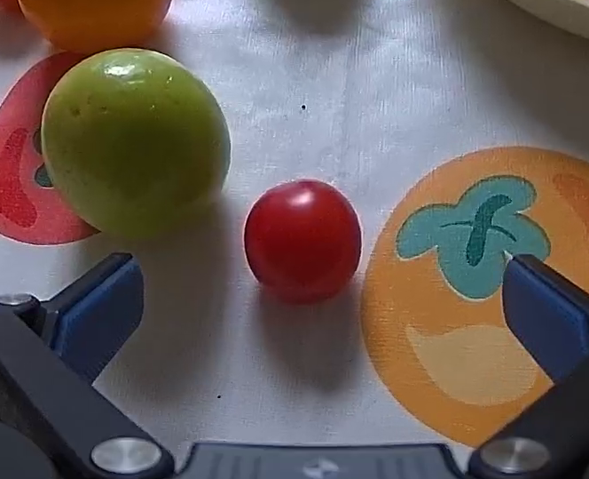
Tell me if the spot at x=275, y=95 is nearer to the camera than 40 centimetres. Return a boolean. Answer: true
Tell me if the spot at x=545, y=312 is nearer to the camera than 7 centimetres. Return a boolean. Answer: false
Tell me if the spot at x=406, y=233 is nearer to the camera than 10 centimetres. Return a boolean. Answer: false
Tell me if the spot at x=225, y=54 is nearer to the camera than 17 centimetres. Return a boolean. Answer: false
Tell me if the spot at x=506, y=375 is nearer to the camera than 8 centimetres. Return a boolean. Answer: false
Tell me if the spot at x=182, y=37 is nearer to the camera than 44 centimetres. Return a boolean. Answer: true
